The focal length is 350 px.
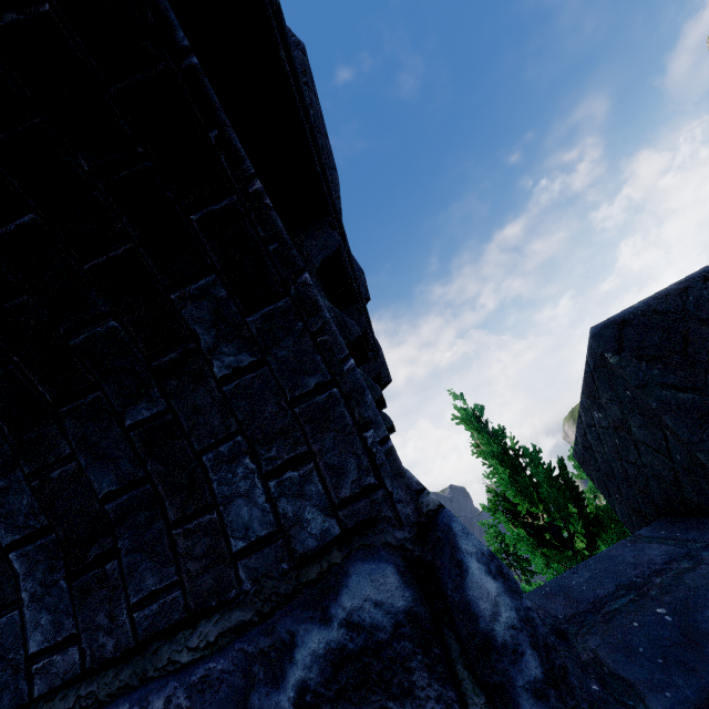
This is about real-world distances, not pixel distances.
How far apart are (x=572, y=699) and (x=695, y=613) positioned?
0.55 metres

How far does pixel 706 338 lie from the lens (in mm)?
1713

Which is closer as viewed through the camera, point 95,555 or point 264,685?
point 264,685

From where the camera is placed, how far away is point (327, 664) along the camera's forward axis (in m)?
0.93

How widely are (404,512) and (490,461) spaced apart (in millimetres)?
7254

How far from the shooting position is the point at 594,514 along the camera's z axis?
744 centimetres

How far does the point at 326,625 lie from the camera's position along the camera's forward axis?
97cm

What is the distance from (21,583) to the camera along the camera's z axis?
3.69 ft

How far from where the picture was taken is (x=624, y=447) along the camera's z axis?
2.03m

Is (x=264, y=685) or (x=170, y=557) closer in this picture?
(x=264, y=685)

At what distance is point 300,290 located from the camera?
3.82ft

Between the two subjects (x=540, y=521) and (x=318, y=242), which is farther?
(x=540, y=521)

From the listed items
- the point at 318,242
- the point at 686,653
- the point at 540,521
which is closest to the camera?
the point at 686,653

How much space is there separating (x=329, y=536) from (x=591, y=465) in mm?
2270

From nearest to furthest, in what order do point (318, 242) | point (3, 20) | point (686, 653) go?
1. point (3, 20)
2. point (686, 653)
3. point (318, 242)

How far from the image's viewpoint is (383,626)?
0.94m

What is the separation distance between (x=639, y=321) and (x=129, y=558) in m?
2.40

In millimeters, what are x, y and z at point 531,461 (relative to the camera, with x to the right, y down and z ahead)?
(3623, 2192, 7270)

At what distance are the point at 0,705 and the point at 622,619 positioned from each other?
199 cm

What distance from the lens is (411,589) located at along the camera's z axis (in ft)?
3.17

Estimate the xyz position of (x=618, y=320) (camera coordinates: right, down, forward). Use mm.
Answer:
(1359, -174, 1823)

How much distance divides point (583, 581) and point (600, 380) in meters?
1.01

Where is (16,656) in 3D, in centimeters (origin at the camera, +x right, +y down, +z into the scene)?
(-102, 91, 106)
